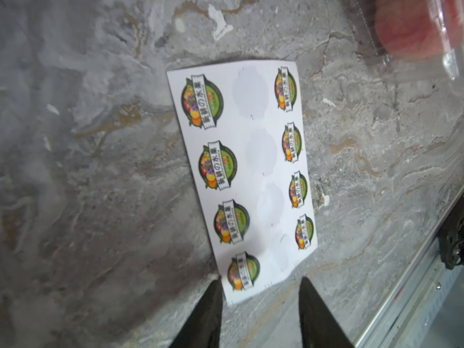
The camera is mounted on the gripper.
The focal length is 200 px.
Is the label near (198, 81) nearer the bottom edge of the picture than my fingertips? No.
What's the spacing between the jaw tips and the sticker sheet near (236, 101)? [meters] The sticker sheet near (236, 101) is 0.087m away.
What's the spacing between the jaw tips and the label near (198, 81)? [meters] The label near (198, 81) is 0.096m away.
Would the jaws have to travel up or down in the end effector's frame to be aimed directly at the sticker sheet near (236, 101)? It's up in the gripper's frame.
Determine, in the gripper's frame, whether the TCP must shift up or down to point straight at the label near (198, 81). Go up.
